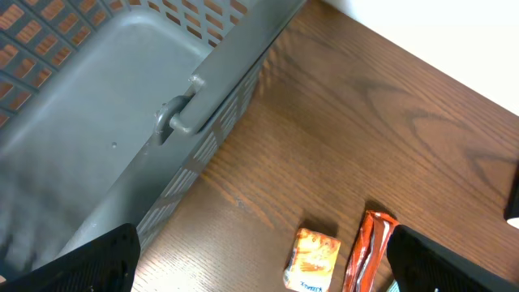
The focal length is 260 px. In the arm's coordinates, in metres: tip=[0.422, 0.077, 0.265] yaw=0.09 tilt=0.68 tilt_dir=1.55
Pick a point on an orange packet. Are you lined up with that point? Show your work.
Orange packet: at (309, 271)
Where the gripper would land if lowered straight down: (243, 214)
Offset right in the picture ≈ 0.082 m
Offset up in the picture ≈ -0.066 m
Picture right, in the arm's axes = (cos(yaw), sin(yaw)) = (cos(0.09), sin(0.09)) = (0.996, 0.090)
Picture up, in the arm's axes = (-sin(yaw), cos(yaw)) = (-0.090, 0.996)
Move = offset right · picture right + offset up · picture up = 0.082 · (0.996, 0.090) + (-0.066) · (-0.090, 0.996) = (0.088, -0.058) m
New position = tip + move = (0.422, 0.077) + (0.088, -0.058) = (0.510, 0.019) m
Length of the move = √(0.088² + (-0.058)²) = 0.105 m
Lined up (within 0.02 m)? 0.105 ≥ 0.02, so no
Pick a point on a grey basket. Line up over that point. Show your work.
Grey basket: at (125, 97)
Where the gripper would land if lowered straight down: (243, 214)
Offset right in the picture ≈ -0.154 m
Offset up in the picture ≈ 0.145 m
Picture right, in the arm's axes = (cos(yaw), sin(yaw)) = (cos(0.09), sin(0.09)) = (0.996, 0.090)
Picture up, in the arm's axes = (-sin(yaw), cos(yaw)) = (-0.090, 0.996)
Move = offset right · picture right + offset up · picture up = -0.154 · (0.996, 0.090) + 0.145 · (-0.090, 0.996) = (-0.166, 0.131) m
New position = tip + move = (0.422, 0.077) + (-0.166, 0.131) = (0.256, 0.208) m
Length of the move = √((-0.166)² + 0.131²) = 0.211 m
Lined up before moving (within 0.02 m)? 0.211 ≥ 0.02, so no
